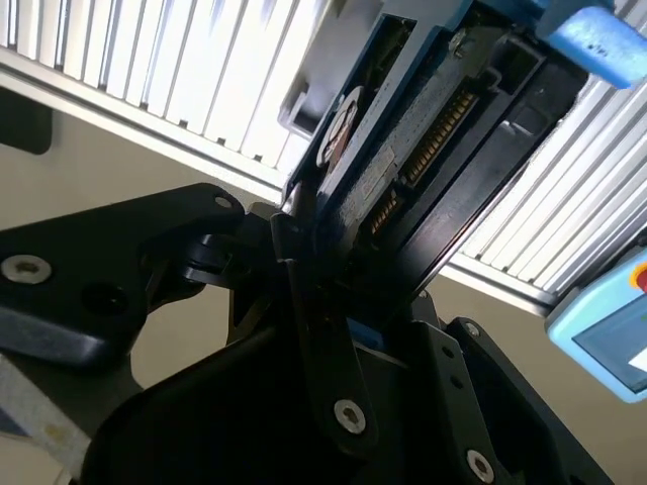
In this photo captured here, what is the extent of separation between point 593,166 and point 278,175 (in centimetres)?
32.4

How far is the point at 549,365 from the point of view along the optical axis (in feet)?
5.728

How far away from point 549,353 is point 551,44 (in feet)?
6.467

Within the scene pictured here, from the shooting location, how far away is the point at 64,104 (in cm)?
39.6

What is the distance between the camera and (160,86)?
15.10 inches

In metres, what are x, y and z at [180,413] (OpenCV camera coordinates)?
(-0.022, 0.027, 0.062)

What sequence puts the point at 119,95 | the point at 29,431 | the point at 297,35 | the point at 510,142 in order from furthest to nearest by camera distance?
the point at 119,95 → the point at 297,35 → the point at 510,142 → the point at 29,431

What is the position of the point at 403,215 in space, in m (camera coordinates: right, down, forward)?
(0.022, -0.006, 0.107)

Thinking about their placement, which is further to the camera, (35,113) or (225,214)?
(35,113)

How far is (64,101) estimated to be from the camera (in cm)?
39.3

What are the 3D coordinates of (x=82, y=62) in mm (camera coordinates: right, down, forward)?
(-226, -169, 375)

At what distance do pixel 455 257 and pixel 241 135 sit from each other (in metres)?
0.278

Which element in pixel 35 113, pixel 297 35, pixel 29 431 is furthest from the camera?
pixel 35 113

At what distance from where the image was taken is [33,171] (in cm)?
131.8

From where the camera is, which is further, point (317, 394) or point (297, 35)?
point (297, 35)

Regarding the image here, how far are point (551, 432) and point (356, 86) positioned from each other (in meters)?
0.133

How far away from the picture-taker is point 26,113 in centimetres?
116.2

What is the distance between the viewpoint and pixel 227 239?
4.17 inches

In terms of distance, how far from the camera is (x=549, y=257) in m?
0.465

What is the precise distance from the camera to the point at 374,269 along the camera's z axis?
112 millimetres

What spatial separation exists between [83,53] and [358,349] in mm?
412

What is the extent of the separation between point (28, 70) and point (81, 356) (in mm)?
441

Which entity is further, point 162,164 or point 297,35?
point 162,164
